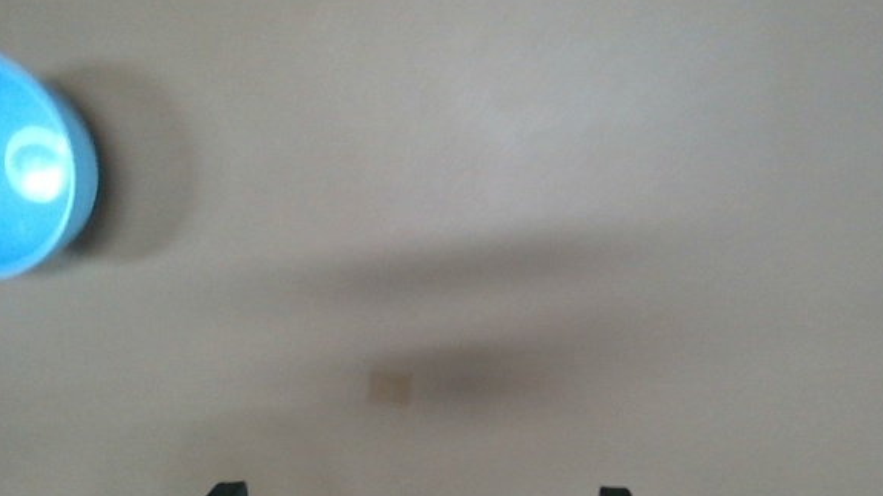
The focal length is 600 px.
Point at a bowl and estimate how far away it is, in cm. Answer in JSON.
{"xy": [36, 171], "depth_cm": 40.0}
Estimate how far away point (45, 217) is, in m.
0.399
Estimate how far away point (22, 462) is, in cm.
44.9
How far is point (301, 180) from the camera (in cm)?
40.1
